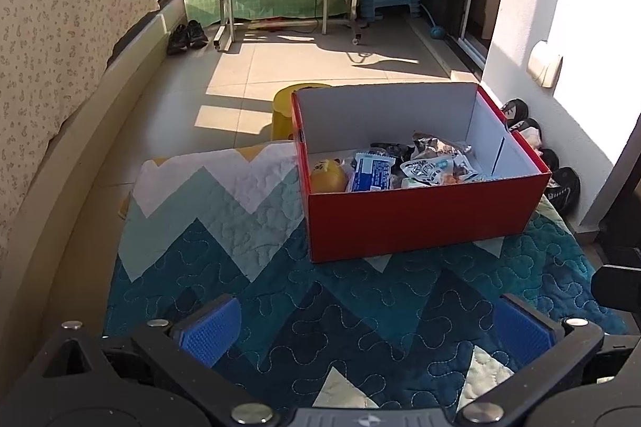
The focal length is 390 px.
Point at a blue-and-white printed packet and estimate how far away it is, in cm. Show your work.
Pixel: (371, 172)
Edge pixels: (354, 171), (391, 176)
Span in the image = sqrt((391 - 354)^2 + (176 - 171)^2) = 37 px
Physical span ≈ 4.4 cm
Depth = focal length * physical span / span in the image = 390 * 4.4 / 37 = 46.4 cm
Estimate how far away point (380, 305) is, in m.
0.406
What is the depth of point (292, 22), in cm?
195.6
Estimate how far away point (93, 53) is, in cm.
83.8
